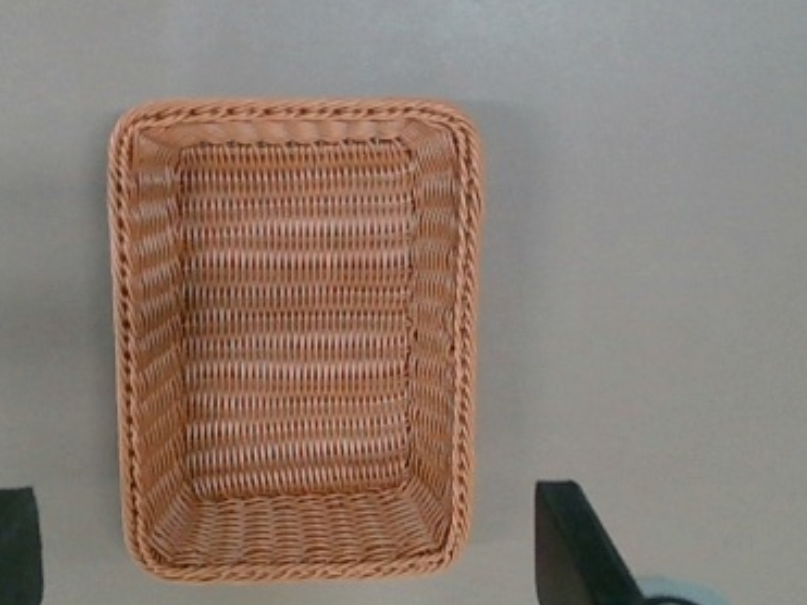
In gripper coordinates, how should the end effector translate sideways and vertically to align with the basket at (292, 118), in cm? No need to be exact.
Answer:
2 centimetres to the left, 6 centimetres up
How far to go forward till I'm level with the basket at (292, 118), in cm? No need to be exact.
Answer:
approx. 39 centimetres
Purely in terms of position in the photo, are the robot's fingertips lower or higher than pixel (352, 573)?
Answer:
higher
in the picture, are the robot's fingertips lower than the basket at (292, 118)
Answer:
yes
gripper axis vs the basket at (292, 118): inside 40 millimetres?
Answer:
no
